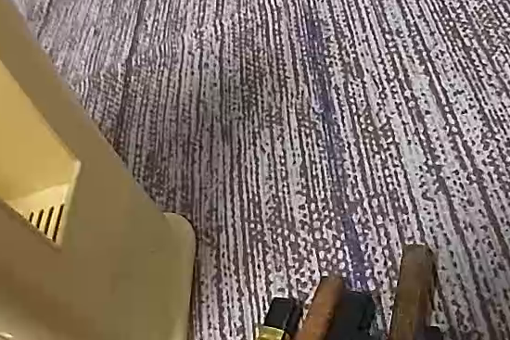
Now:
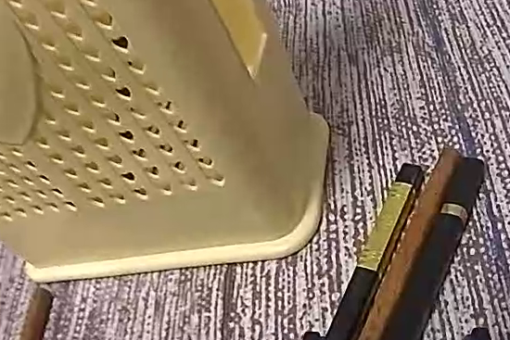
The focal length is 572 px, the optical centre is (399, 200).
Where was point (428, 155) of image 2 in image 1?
[308, 278]
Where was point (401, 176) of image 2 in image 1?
[271, 315]
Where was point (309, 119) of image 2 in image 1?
[167, 230]
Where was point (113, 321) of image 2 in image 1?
out of view
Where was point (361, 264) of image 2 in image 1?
out of view
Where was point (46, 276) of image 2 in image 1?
out of view
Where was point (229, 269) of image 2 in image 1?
out of view
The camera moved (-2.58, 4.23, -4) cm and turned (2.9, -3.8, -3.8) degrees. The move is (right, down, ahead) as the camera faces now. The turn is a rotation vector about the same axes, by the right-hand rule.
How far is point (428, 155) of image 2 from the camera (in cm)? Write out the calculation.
Same point in image 1: (308, 278)
Lens distortion: small
With the camera's turn undone = (308, 278) rotated by (-2.9, 3.8, 3.8) degrees = (340, 302)
Disparity in y = 302 - 155 = 147 px
Pixels from centre = 302 - 200 = 102 px
Depth = (focal length * move down - pixels from centre * move ahead) / disparity = (572 * 4.23 - 102 * (-4)) / 147 = (2419.56 - (-408)) / 147 = 2827.56 / 147 = 19.2 cm
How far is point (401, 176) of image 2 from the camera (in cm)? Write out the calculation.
Same point in image 1: (271, 315)
Lens distortion: small
With the camera's turn undone = (271, 315) rotated by (-2.9, 3.8, 3.8) degrees = (301, 336)
Disparity in y = 336 - 176 = 160 px
Pixels from centre = 336 - 200 = 136 px
Depth = (focal length * move down - pixels from centre * move ahead) / disparity = (572 * 4.23 - 136 * (-4)) / 160 = (2419.56 - (-544)) / 160 = 2963.56 / 160 = 18.5 cm
